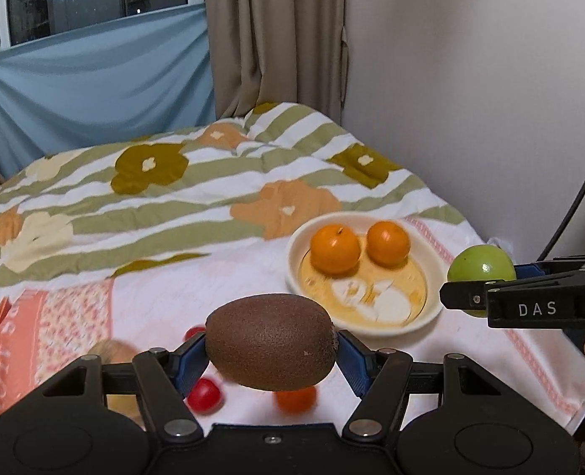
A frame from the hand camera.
Input: Need the closer of pixel (x=140, y=247) and pixel (x=455, y=177) to the camera.
Output: Should be pixel (x=140, y=247).
Input: how far past pixel (x=376, y=404) is pixel (x=434, y=132), depth-wise
Report lengths in centimetres.
Output: I'd say 96.5 cm.
Input: Pixel (x=356, y=23) — depth (centimetres)?
Output: It's roughly 117.1 cm from the lens.
